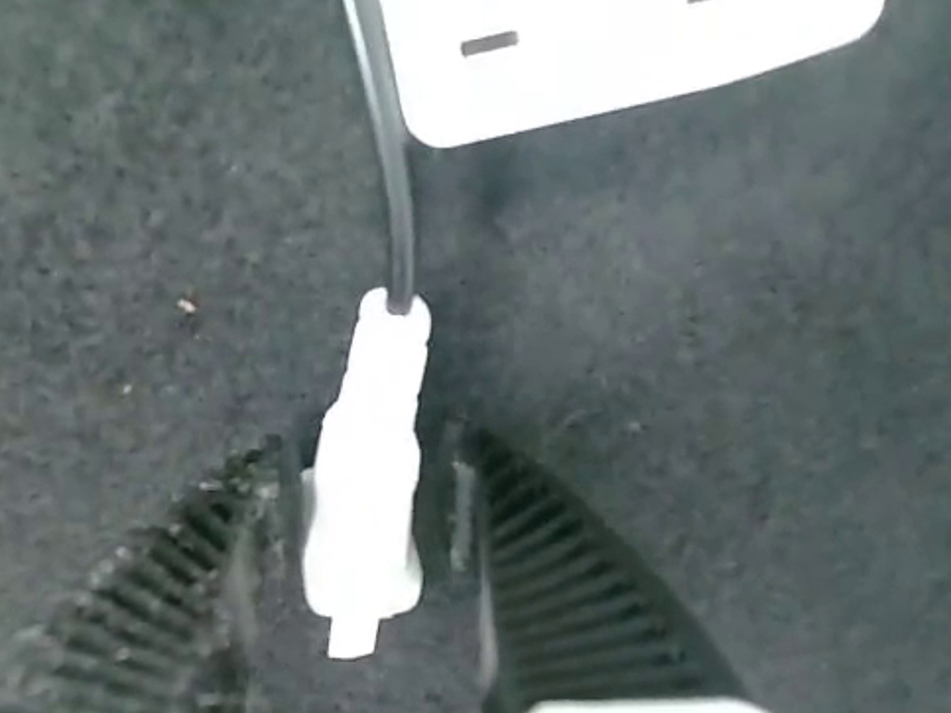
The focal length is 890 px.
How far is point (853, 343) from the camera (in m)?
0.124
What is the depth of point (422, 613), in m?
0.139
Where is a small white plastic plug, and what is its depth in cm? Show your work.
Position in the image: (365, 513)
Opposite edges: (306, 472), (419, 475)
Apparent size = √((419 − 306)² + (475 − 472)²) = 113 px
Physical size ≈ 1.6 cm
Depth = focal length × physical size / apparent size = 890 × 1.6 / 113 = 12.6 cm
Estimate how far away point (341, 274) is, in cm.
11.7
